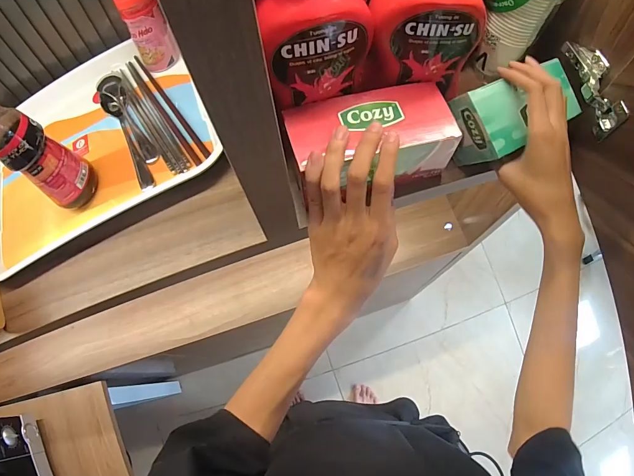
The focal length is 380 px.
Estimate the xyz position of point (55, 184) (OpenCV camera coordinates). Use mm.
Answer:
(-269, -61, 323)

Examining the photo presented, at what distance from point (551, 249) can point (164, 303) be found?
2.460ft

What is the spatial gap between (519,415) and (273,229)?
1.079 ft

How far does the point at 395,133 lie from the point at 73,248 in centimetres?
36.3

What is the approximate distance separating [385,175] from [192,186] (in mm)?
204

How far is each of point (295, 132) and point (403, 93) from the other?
0.108 meters

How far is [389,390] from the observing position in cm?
143.3

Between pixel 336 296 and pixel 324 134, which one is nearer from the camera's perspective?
pixel 324 134

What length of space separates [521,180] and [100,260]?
0.429 meters

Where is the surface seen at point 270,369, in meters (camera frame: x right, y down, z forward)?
(-0.047, 0.129, 0.361)

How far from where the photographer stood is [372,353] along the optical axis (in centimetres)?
144.4

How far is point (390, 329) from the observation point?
4.908 ft

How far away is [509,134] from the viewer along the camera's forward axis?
31.6cm

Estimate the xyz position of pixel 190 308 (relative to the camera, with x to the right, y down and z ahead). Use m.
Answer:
(-0.276, 0.148, 0.786)

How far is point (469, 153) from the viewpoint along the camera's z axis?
355 mm

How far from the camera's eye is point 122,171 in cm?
39.5

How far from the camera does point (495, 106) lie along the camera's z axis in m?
0.312

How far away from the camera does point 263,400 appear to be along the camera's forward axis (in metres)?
0.352

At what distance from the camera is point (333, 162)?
0.298m
